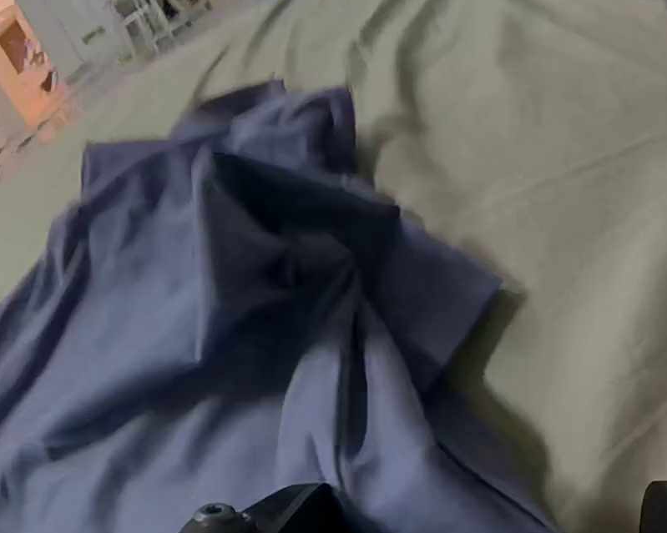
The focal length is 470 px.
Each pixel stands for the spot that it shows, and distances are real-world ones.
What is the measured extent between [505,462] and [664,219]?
10.4cm

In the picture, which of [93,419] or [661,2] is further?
[661,2]

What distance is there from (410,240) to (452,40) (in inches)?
8.42

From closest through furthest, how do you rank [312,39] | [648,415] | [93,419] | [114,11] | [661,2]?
1. [648,415]
2. [93,419]
3. [661,2]
4. [312,39]
5. [114,11]

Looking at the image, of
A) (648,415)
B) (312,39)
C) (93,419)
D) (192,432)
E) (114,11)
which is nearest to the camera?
(648,415)

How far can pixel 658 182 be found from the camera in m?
0.150

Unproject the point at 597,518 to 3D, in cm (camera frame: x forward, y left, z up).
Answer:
(9.3, -6.1, -6.4)

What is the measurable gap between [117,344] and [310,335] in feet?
0.403

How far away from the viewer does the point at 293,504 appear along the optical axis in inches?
3.86

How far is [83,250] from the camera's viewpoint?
0.299 meters

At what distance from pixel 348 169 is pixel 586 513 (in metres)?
0.184

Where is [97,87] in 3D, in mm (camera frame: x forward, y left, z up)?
(4980, 2858, 1987)

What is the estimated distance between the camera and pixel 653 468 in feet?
0.305

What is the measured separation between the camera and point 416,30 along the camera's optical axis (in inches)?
13.86

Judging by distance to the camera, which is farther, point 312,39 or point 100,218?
point 312,39

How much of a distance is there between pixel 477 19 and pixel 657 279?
280 millimetres

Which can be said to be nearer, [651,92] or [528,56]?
[651,92]

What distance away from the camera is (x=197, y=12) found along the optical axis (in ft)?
17.079

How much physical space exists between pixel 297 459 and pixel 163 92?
57.8 centimetres

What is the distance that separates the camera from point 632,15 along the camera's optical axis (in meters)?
0.246

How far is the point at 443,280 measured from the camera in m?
0.158

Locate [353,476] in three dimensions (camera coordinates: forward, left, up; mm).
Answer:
(115, -3, -53)

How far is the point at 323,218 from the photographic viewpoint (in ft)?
0.620
